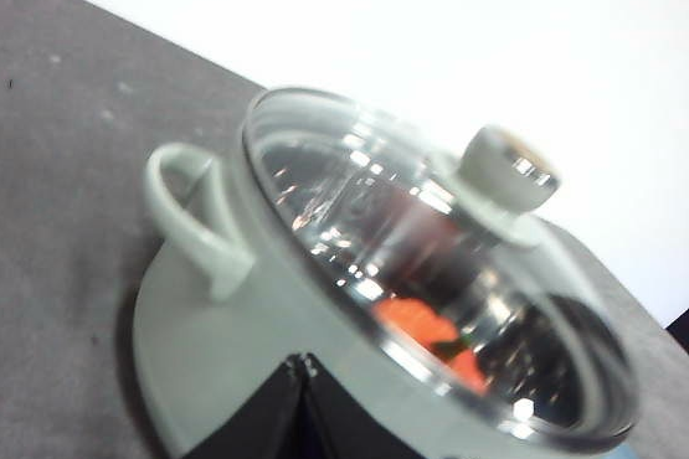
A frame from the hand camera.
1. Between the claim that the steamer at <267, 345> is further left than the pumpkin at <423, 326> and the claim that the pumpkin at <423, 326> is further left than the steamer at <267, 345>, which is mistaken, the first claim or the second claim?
the second claim
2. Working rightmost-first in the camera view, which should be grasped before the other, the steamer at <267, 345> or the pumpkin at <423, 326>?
the pumpkin
